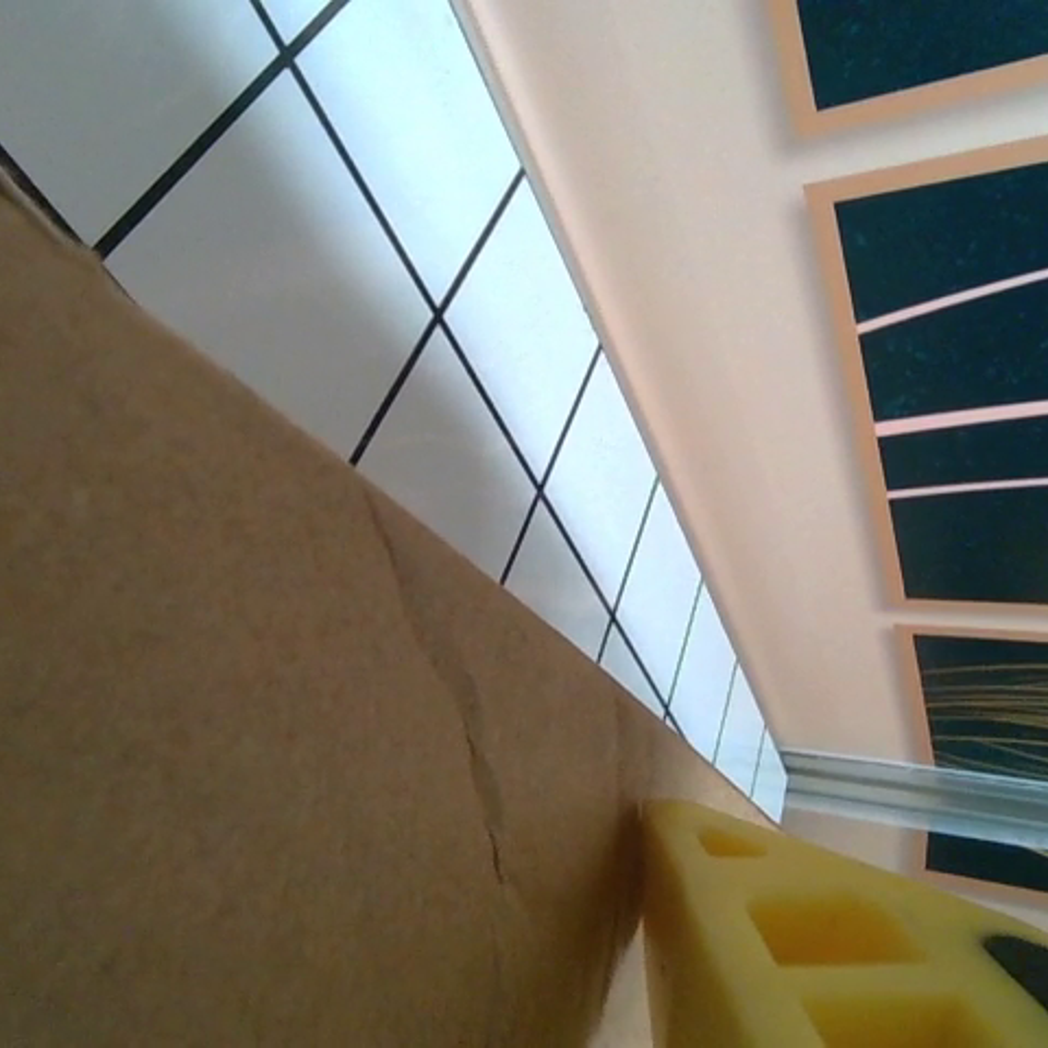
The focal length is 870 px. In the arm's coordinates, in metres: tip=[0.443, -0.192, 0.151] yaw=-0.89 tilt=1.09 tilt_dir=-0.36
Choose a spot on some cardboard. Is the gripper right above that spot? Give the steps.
Cardboard: pixel (394, 780)
Spot straight below the gripper: (493, 843)
Error right in the picture ~ -0.026 m
Error up in the picture ~ 0.014 m
Picture right, in the arm's axes = (cos(yaw), sin(yaw)) = (cos(-0.89), sin(-0.89)) = (0.629, -0.777)
Picture up, in the arm's axes = (-sin(yaw), cos(yaw)) = (0.777, 0.629)
Move = error right * picture right + error up * picture up = -0.026 * (0.629, -0.777) + 0.014 * (0.777, 0.629) = (-0.005, 0.029) m
Target = tip + move = (0.443, -0.192) + (-0.005, 0.029) = (0.438, -0.163) m
Length of the move = sqrt((-0.005)**2 + 0.029**2) = 0.029 m
Lined up (within 0.02 m)? 0.029 >= 0.02, so no
